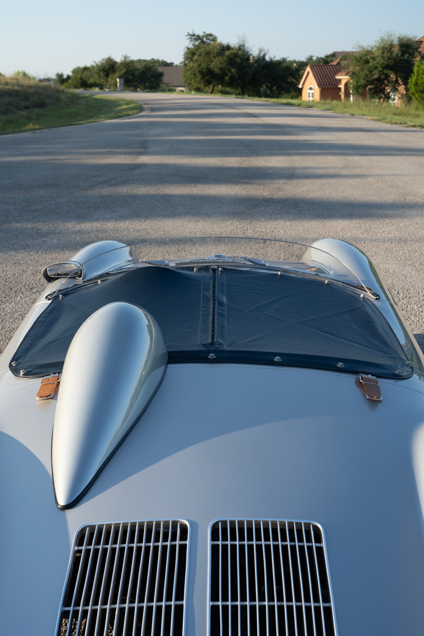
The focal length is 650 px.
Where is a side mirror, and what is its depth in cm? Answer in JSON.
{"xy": [63, 271], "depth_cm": 183.3}
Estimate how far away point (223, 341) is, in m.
1.761
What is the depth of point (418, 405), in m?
1.748
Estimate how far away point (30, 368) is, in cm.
176.0
